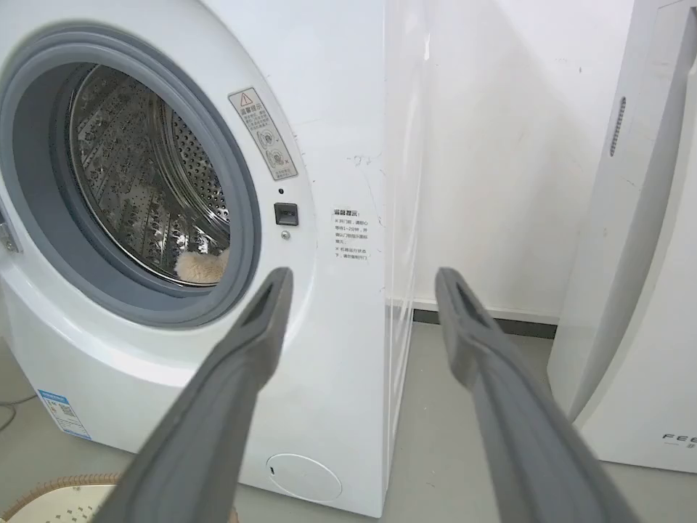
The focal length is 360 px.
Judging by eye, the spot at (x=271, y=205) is 34.2cm from the camera.
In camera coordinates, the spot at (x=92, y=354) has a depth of 50.6cm.
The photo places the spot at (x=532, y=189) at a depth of 71.9cm.
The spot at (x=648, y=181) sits 40.2cm from the camera.
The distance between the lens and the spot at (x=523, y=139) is 67.9cm.
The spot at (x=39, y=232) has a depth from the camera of 45.0cm.
